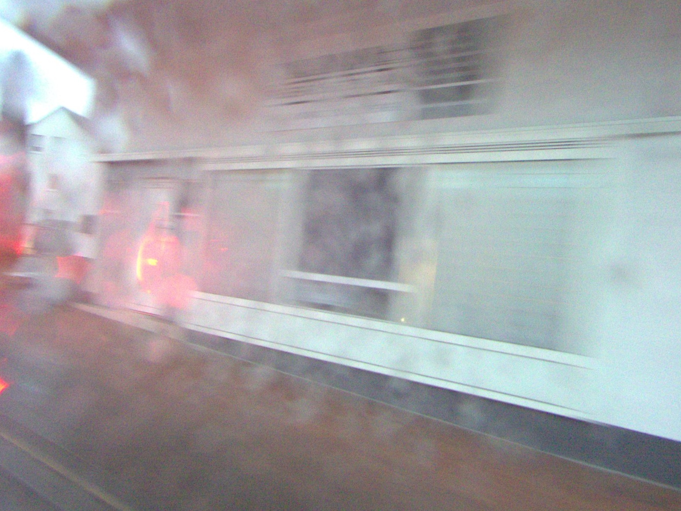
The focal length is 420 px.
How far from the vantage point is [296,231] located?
515cm

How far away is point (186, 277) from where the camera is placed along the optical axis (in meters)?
6.25

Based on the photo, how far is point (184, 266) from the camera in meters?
6.31

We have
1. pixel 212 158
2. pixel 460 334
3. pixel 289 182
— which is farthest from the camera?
pixel 212 158

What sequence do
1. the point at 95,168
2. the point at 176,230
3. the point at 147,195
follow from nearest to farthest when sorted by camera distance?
1. the point at 176,230
2. the point at 147,195
3. the point at 95,168

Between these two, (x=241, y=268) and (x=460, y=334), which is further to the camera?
(x=241, y=268)

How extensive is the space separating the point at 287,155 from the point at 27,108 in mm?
6888

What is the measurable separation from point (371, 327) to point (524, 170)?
7.07 ft

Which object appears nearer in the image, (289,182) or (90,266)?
(289,182)

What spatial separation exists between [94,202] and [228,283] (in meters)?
3.44

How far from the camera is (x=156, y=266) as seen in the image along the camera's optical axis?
6775 mm

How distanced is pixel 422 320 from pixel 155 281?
4.51m

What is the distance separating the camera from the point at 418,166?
4.39m

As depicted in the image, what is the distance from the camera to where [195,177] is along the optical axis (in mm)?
6327

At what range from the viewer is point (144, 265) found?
699 cm

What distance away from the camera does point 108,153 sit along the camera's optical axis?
25.1ft

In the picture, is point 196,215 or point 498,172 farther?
point 196,215

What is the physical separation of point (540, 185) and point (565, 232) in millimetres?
486

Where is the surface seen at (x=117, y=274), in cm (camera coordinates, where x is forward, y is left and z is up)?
(716, 369, -31)

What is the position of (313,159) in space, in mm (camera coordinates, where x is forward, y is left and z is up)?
(5091, 317, 1101)

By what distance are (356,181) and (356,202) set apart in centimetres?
22

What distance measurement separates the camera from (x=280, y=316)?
16.8ft

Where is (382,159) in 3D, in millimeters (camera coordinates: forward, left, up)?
(4633, -471, 1013)
